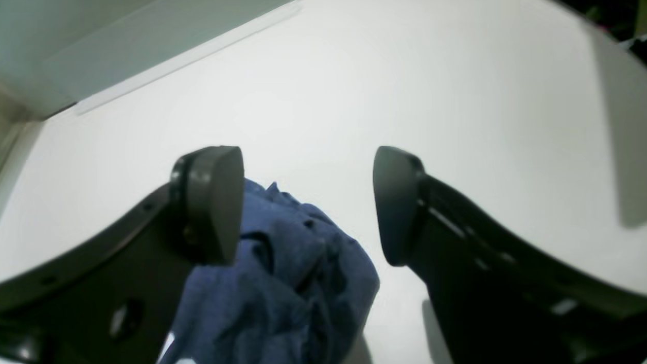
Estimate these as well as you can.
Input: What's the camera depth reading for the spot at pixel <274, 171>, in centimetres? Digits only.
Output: 31.9
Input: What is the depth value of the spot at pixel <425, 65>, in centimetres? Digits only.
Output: 35.8
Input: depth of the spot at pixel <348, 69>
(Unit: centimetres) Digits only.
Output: 38.8
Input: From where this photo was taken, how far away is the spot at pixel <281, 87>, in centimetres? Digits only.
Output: 40.4
